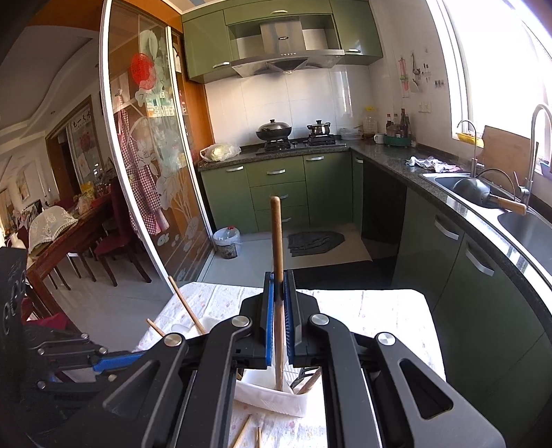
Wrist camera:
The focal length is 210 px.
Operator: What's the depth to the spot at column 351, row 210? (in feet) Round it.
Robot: 6 feet
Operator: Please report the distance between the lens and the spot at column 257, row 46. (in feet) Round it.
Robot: 5 feet
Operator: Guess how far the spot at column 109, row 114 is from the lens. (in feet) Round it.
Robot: 2 feet
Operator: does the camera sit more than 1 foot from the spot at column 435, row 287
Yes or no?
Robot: yes
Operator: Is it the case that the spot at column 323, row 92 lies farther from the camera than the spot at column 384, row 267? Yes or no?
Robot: yes
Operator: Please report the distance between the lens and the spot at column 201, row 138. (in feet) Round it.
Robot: 6 feet
